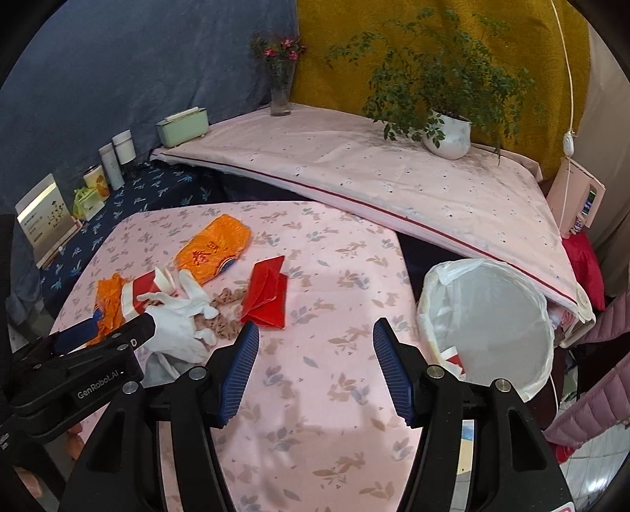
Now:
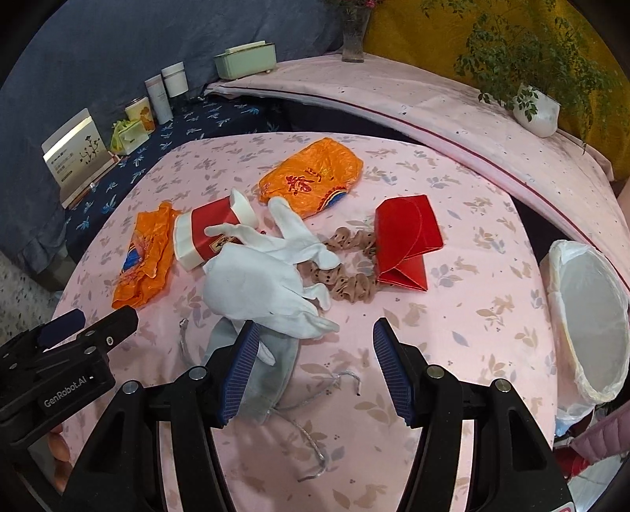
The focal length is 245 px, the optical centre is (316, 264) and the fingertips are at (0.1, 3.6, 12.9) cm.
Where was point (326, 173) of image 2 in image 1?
[223, 244]
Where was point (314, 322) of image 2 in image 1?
[198, 353]
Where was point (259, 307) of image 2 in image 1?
[167, 344]
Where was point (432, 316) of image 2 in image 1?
[287, 346]
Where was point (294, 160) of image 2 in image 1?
[201, 236]
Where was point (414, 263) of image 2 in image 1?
[269, 309]
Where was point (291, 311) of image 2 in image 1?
[184, 346]
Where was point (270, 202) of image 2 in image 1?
[179, 274]
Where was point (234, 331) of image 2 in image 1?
[159, 361]
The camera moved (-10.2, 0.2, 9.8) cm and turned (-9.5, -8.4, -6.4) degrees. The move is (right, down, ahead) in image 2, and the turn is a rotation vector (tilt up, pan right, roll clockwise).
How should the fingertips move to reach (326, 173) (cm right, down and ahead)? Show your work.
In image 1: (223, 244)
Lens distortion: too large to triangulate
Depth by eye: about 29.4 cm
Right of the camera: about 1.2 cm
Down from the camera: about -11.6 cm
From the fingertips = (right, down, depth) - fingertips = (1.2, -11.6, 29.4) - (0.1, 3.6, 12.9) = (1.1, -15.2, 16.5) cm
If I closed now, would that point be between the fingertips? no
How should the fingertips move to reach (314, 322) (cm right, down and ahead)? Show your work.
In image 1: (198, 353)
Lens distortion: too large to triangulate
Depth by eye: about 16.6 cm
Right of the camera = (x - centre x) * depth / focal length = (314 - 316) * 16.6 / 245 = -0.1 cm
Down from the camera = (y - centre y) * depth / focal length = (322 - 264) * 16.6 / 245 = 3.9 cm
From the fingertips = (right, down, depth) - fingertips = (-0.1, 3.9, 16.6) - (0.1, 3.6, 12.9) = (-0.2, 0.3, 3.7) cm
If I closed now, would that point be between the fingertips? no
